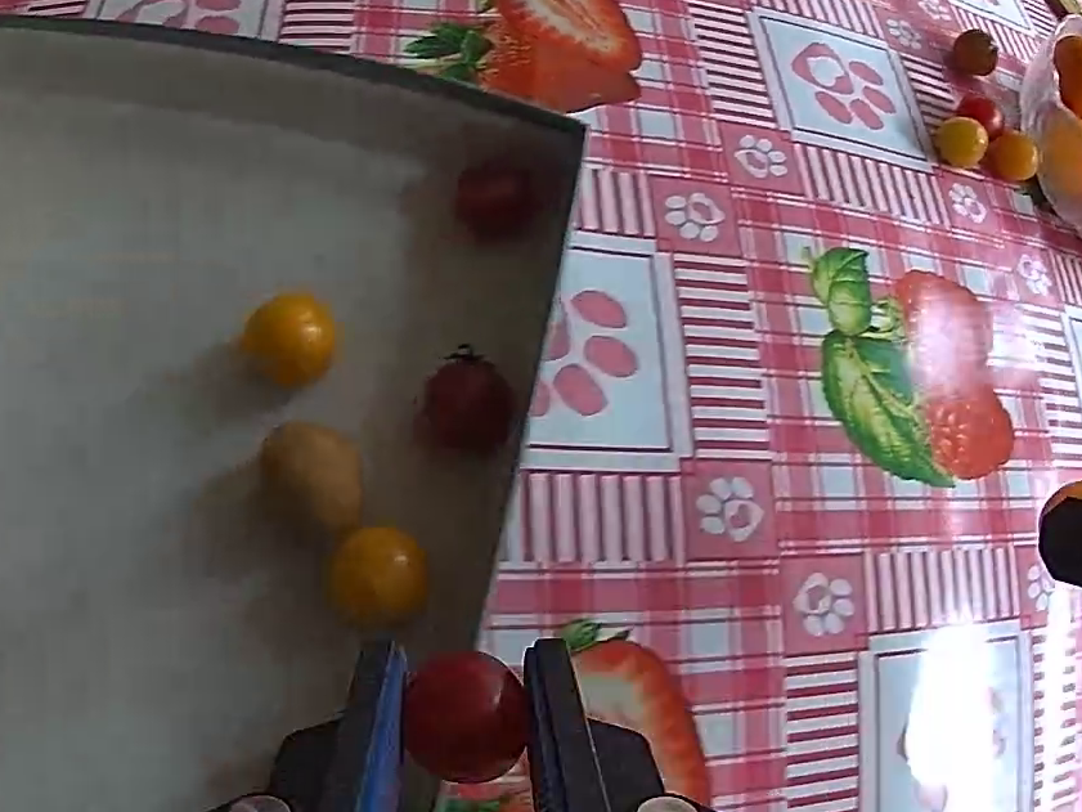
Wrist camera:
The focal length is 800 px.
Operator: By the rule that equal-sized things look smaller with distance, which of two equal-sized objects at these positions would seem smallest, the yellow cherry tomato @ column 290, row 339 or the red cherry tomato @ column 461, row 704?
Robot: the yellow cherry tomato
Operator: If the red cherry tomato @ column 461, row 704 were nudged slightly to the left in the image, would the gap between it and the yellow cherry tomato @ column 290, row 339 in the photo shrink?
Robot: yes
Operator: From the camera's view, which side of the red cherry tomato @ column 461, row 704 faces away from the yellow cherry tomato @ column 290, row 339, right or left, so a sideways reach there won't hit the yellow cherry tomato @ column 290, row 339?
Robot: right
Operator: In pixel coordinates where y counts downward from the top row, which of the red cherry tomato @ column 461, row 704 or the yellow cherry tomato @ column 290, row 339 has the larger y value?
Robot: the red cherry tomato
